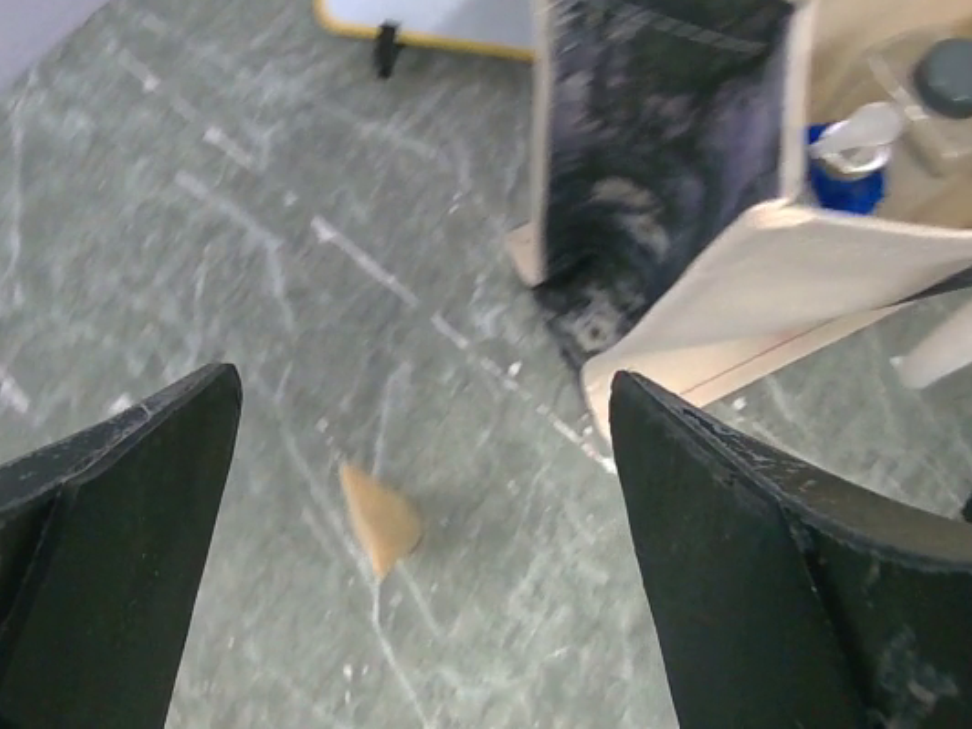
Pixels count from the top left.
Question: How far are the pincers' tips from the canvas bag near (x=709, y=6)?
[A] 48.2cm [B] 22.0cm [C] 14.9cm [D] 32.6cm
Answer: [C] 14.9cm

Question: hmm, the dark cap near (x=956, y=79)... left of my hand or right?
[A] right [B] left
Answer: [A] right

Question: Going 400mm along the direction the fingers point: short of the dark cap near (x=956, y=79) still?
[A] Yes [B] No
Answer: [B] No

